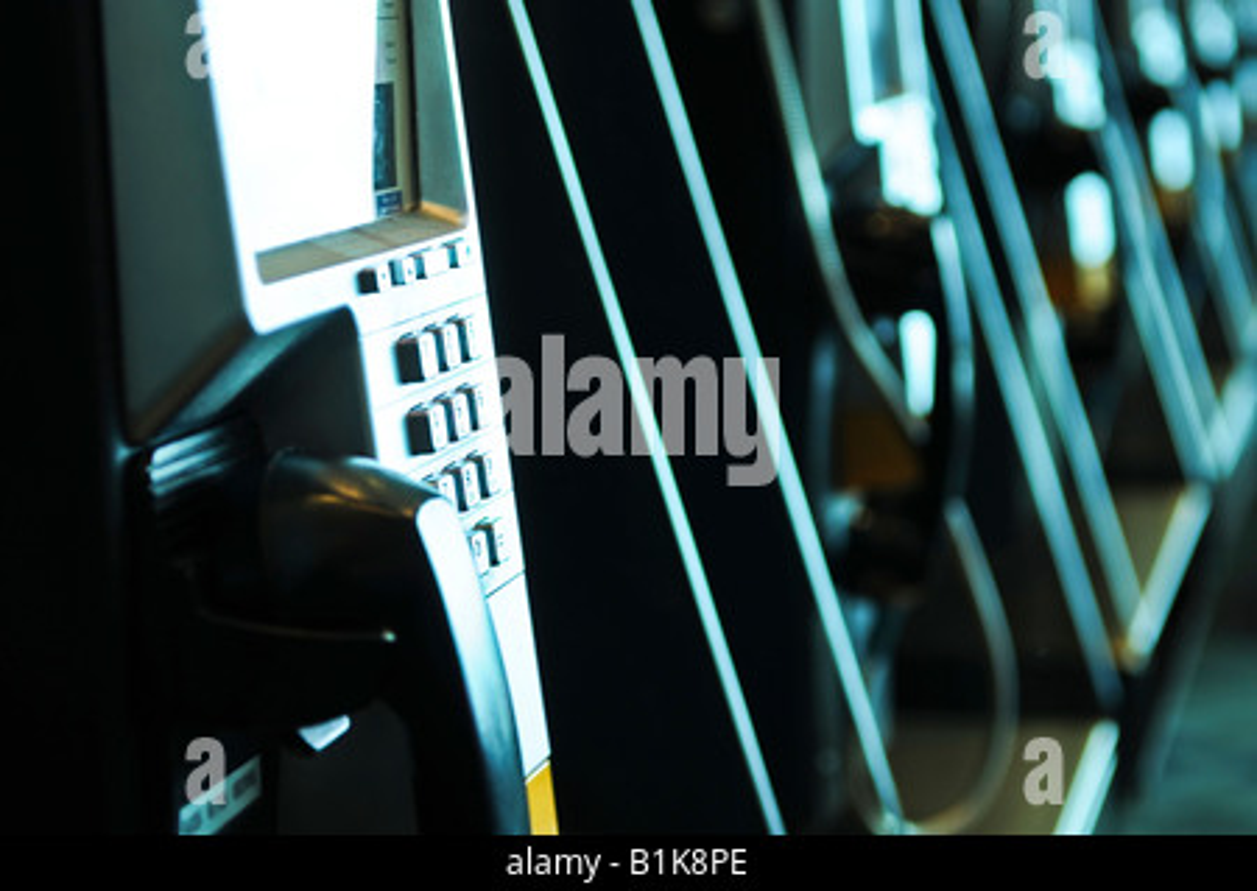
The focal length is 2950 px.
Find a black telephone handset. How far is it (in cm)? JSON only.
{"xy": [333, 624], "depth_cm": 84.0}
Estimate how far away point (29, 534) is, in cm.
80.5
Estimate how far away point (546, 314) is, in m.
1.071
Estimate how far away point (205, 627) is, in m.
0.815
